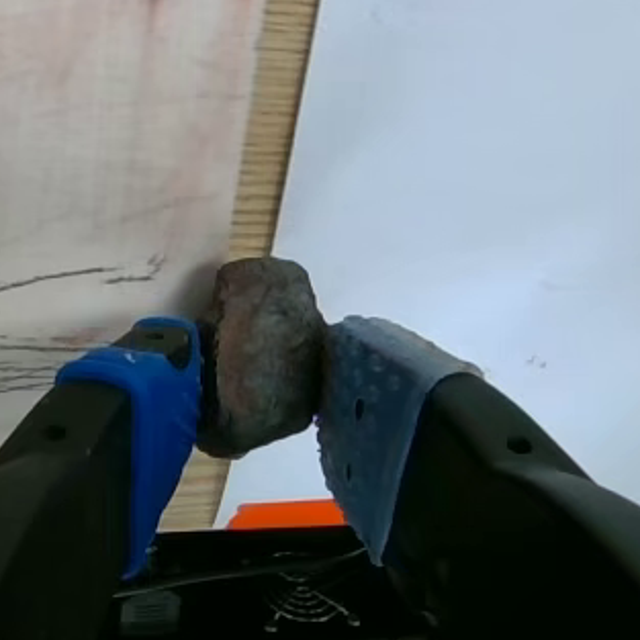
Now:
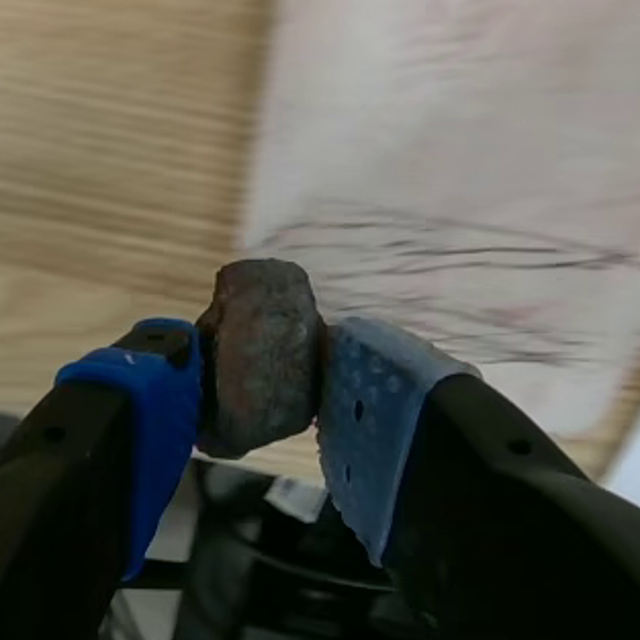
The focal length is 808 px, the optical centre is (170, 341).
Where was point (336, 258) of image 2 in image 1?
out of view
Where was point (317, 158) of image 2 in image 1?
out of view
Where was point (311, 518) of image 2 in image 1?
hidden
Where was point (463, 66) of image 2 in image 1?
out of view
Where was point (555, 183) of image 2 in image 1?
[79, 203]
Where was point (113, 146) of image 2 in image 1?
out of view
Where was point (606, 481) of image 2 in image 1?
[232, 471]
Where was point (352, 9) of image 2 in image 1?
out of view
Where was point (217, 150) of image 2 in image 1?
out of view
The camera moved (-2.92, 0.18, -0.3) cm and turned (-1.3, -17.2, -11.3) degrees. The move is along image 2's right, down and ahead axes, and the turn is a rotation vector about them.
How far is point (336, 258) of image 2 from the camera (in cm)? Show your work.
Match in image 1: out of view, so can't triangulate
Depth ~ 12.5 cm
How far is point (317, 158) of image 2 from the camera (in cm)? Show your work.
Match in image 1: out of view, so can't triangulate
Depth ~ 11.6 cm
